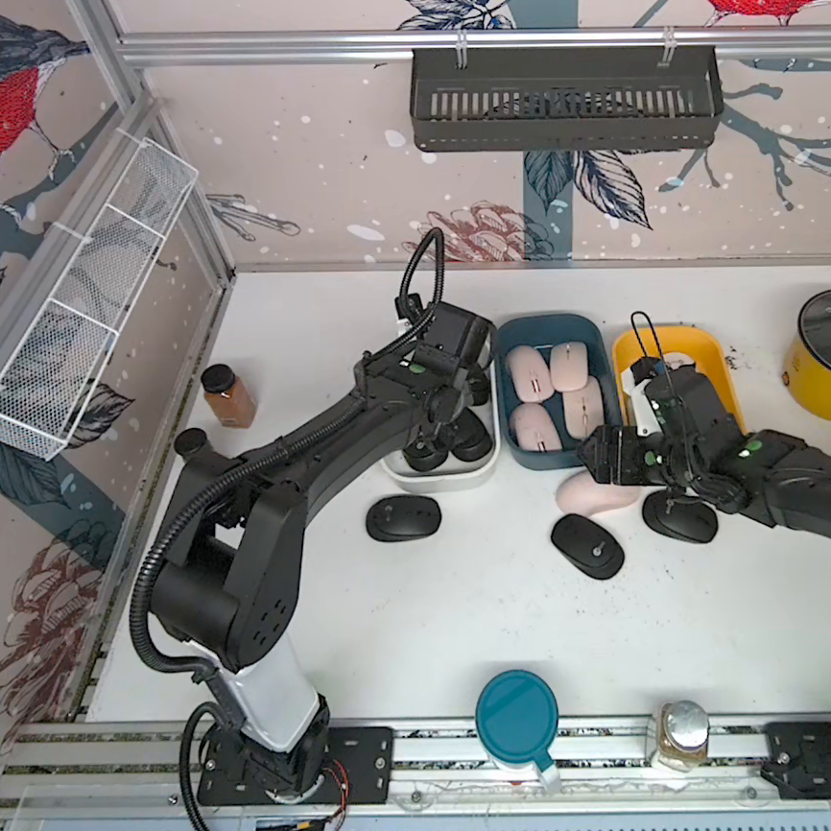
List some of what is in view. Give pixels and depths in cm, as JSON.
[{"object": "brown spice bottle", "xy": [233, 401], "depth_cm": 97.8}, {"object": "small glass jar silver lid", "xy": [684, 726], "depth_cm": 67.2}, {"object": "teal round lid container", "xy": [517, 710], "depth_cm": 71.5}, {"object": "white wire mesh shelf", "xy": [37, 402], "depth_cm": 73.3}, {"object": "black hanging wire basket", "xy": [532, 99], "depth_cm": 106.9}, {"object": "black mouse", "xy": [390, 517], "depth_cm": 90.4}]
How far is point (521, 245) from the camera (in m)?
1.25
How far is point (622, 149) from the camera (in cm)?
112.2
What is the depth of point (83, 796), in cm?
73.4
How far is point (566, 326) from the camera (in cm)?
107.7
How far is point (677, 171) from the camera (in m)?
1.15
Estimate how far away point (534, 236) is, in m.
1.24
